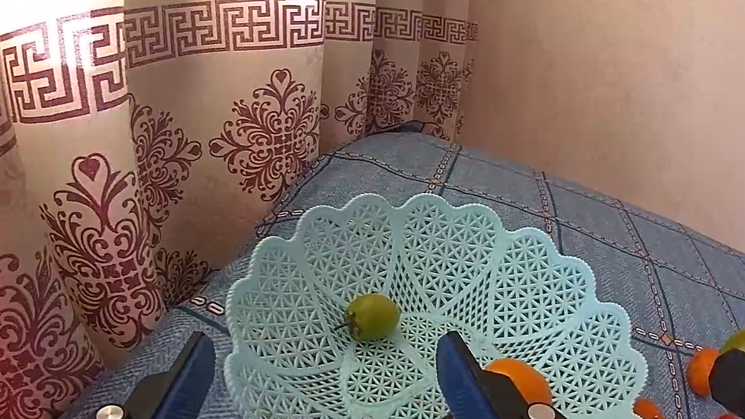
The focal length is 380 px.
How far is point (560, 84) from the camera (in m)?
0.855
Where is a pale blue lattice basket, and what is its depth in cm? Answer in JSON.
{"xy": [342, 414], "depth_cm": 17.9}
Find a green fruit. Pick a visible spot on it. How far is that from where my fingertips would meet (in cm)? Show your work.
Where the fingertips would meet: pixel (321, 340), depth ≈ 13.1 cm
Green fruit: pixel (373, 314), depth ≈ 21.2 cm
Ahead = object depth - fingertip depth = 21.2 - 13.1 = 8.1 cm
Right of the fingertips ≈ 2.9 cm
Down from the fingertips ≈ 0.7 cm
Distance = sqrt(ahead^2 + right^2 + down^2) = sqrt(8.1^2 + 2.9^2 + 0.7^2) = 8.6 cm
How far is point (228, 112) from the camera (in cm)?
34.1
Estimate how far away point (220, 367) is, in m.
0.195
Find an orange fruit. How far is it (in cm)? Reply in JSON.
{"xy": [531, 383], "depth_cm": 15.9}
